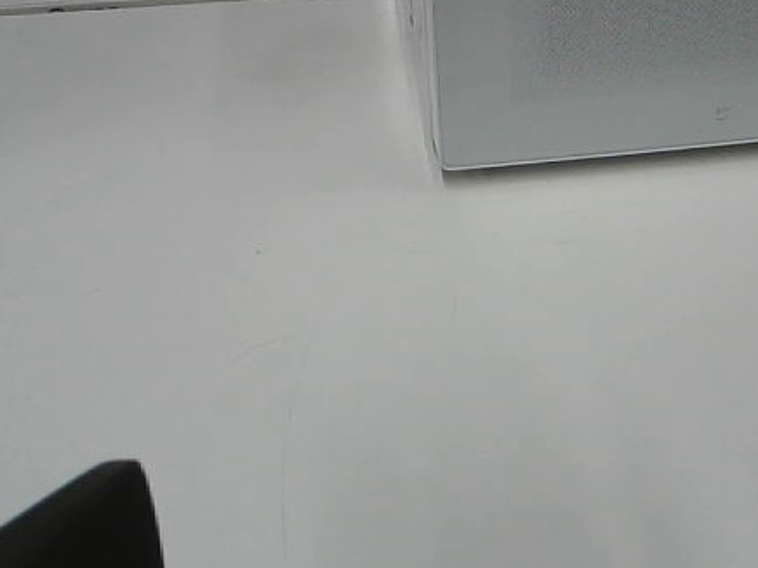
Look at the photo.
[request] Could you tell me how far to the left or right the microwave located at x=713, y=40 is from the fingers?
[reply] 12.5 cm to the right or so.
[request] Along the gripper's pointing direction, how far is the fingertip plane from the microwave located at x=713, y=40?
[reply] 40.3 cm ahead.
